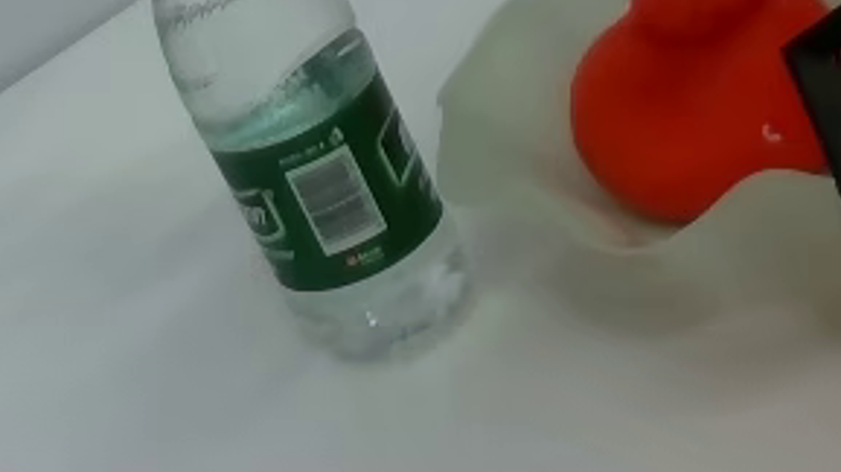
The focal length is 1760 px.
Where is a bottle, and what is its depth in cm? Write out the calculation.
Location: (269, 62)
Edges: (200, 127), (366, 44)
Apparent span = sqrt((366 - 200)^2 + (127 - 44)^2) = 186 px
Physical span ≈ 5.7 cm
Depth = focal length * physical span / apparent span = 1760 * 5.7 / 186 = 53.9 cm
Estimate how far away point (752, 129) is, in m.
0.52
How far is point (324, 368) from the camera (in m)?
0.58
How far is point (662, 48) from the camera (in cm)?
53.5
